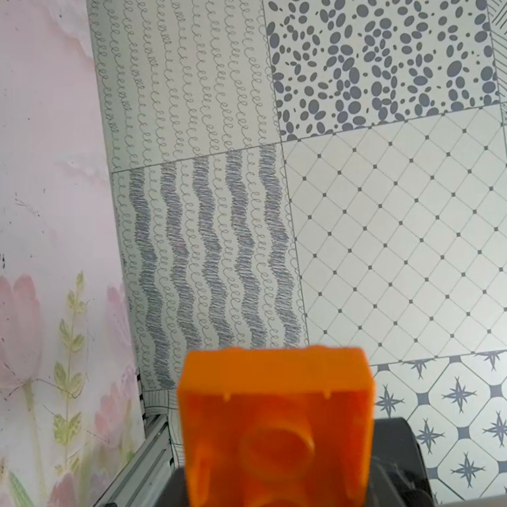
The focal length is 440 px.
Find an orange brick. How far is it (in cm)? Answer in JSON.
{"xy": [273, 409], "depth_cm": 7.1}
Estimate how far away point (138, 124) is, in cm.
73.8
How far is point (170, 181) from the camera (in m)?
0.737
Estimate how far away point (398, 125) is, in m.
0.691
